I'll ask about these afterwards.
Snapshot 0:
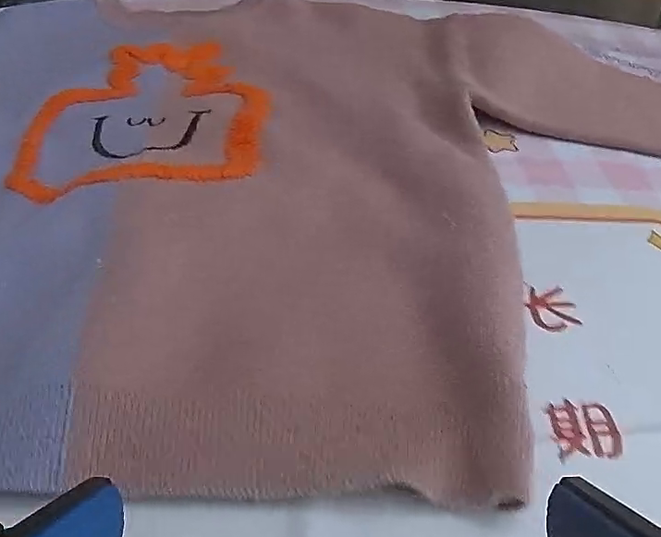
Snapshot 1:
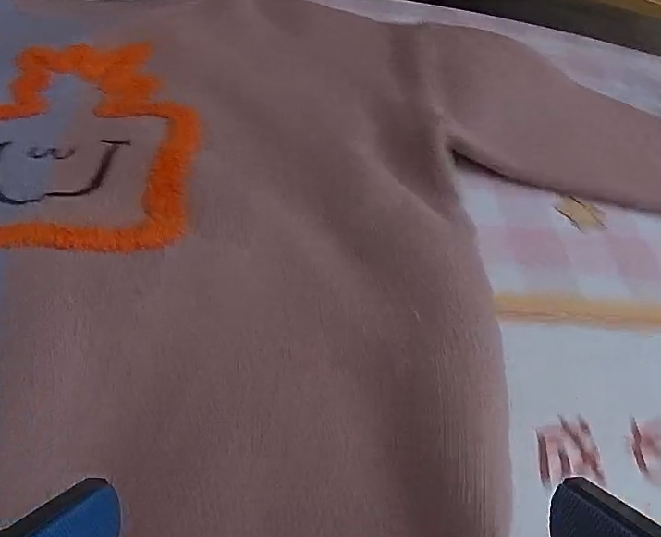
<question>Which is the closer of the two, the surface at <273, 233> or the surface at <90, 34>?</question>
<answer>the surface at <273, 233></answer>
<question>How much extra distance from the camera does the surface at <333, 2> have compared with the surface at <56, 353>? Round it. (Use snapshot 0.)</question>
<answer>around 29 cm</answer>
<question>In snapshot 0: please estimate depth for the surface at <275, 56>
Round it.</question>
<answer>around 45 cm</answer>
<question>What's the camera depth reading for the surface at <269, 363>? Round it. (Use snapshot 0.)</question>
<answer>around 25 cm</answer>
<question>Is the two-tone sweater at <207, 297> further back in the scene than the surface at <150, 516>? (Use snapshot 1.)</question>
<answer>yes</answer>
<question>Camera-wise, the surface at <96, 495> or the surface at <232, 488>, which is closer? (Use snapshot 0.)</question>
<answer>the surface at <96, 495></answer>
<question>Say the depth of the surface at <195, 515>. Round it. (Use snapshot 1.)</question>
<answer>around 18 cm</answer>
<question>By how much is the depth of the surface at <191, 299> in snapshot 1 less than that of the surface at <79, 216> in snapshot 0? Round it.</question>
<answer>6 cm</answer>
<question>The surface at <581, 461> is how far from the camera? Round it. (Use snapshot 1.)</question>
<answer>around 23 cm</answer>
